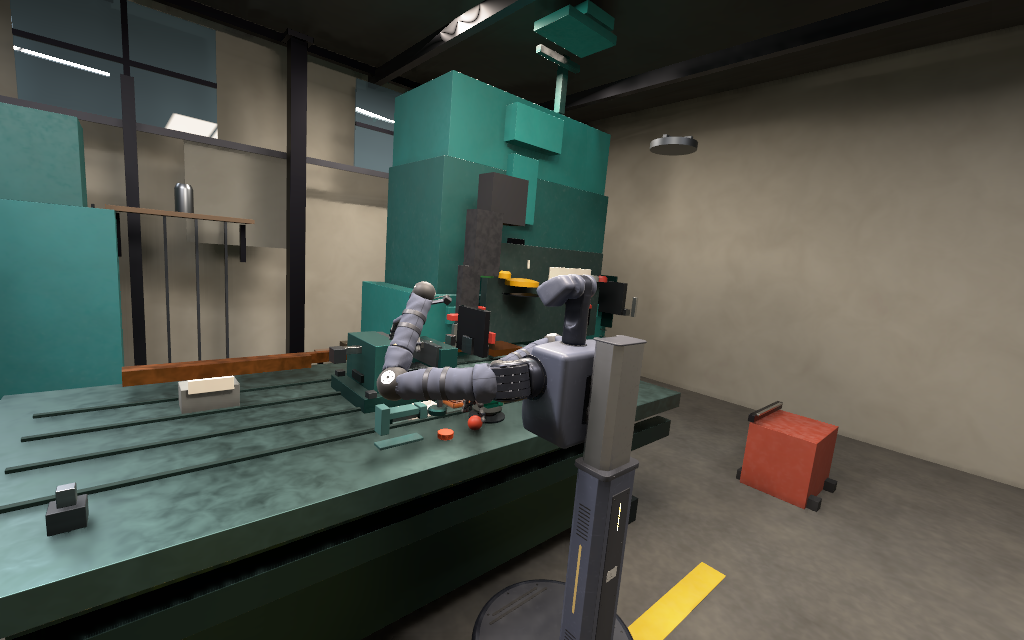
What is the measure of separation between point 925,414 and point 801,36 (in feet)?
10.879

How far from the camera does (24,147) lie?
2577 mm

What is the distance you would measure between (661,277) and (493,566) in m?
4.516

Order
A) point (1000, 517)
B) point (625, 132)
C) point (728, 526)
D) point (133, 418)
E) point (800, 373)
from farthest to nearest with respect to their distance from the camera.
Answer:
point (625, 132) > point (800, 373) > point (1000, 517) > point (728, 526) > point (133, 418)

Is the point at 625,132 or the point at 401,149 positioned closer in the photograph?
the point at 401,149

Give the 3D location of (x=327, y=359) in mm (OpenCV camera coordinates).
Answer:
(-945, 202, 2201)

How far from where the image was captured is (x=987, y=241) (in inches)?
134.82

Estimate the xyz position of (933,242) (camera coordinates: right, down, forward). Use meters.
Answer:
(3.584, -0.659, 3.655)

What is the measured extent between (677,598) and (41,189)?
424.3 cm

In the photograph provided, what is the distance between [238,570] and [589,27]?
155.25 inches

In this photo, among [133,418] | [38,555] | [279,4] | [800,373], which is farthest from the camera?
[800,373]

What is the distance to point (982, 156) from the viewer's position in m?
3.428

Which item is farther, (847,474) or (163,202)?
(163,202)

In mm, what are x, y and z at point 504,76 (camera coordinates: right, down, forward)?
(-87, -2814, 4967)

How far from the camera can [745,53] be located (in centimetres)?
356.5

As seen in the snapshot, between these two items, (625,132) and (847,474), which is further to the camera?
(625,132)

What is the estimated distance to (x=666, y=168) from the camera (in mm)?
5440

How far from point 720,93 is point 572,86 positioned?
1686 mm

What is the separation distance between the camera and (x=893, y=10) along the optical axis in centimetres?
287.4

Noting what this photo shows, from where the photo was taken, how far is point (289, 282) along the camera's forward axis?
13.842ft

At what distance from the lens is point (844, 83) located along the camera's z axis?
4.067 meters

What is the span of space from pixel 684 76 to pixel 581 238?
176.4 centimetres

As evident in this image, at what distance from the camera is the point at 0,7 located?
318.4 cm
